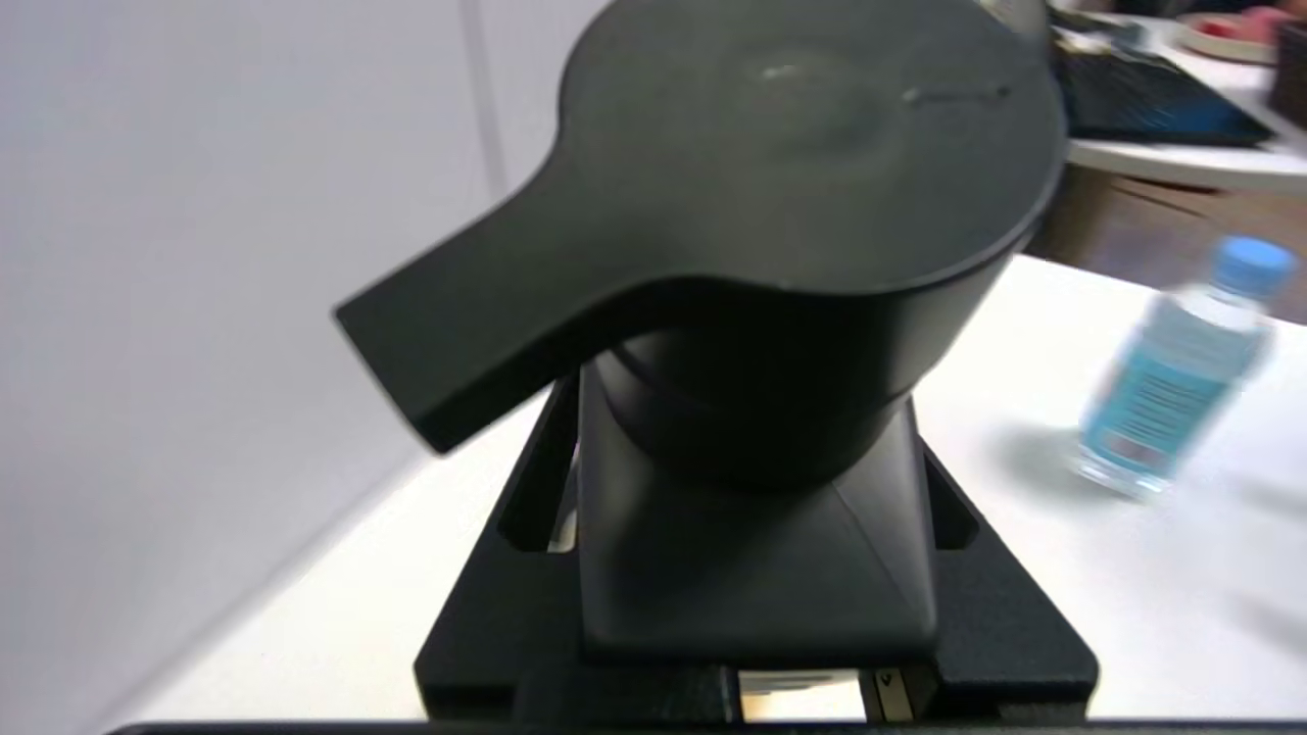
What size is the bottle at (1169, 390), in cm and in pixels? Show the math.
Real size ≈ 17.2 cm
Opposite edges: (1111, 488), (1260, 241)
Size in the image = sqrt((1260 - 1111)^2 + (488 - 241)^2) = 288 px
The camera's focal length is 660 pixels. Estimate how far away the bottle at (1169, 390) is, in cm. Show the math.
Depth = focal length * real size / size in the image = 660 * 17.2 / 288 = 39.4 cm
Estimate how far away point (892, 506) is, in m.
0.079
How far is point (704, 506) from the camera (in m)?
0.079
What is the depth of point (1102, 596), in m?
0.388
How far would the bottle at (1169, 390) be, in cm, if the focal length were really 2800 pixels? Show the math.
Depth = focal length * real size / size in the image = 2800 * 17.2 / 288 = 167.2 cm
